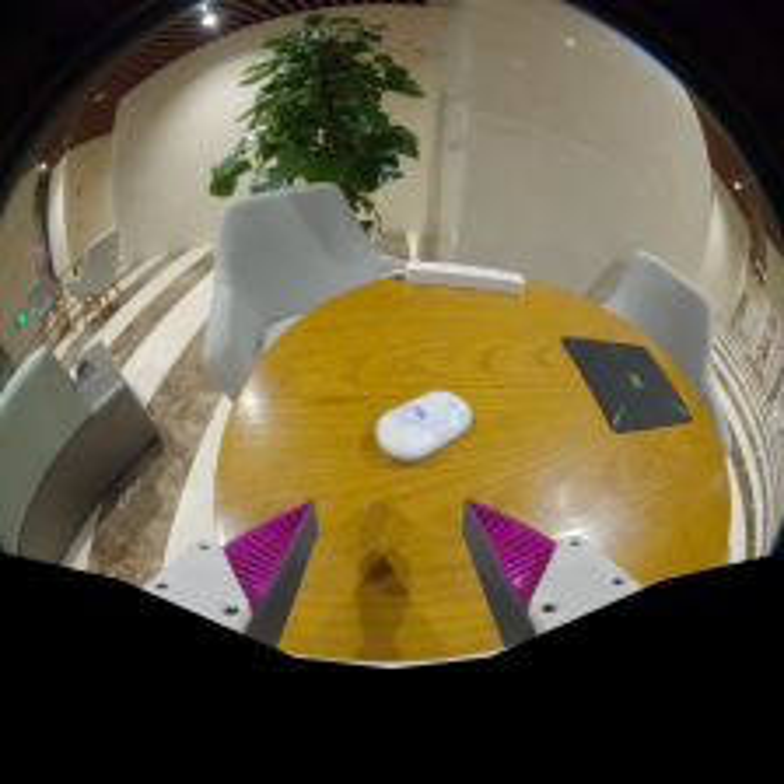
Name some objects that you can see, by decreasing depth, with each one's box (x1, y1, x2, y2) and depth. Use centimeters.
- gray chair: [203, 182, 402, 399], 94.2 cm
- white power strip: [406, 262, 525, 294], 54.3 cm
- black mouse pad: [564, 336, 693, 430], 38.1 cm
- white computer mouse: [374, 392, 472, 462], 29.7 cm

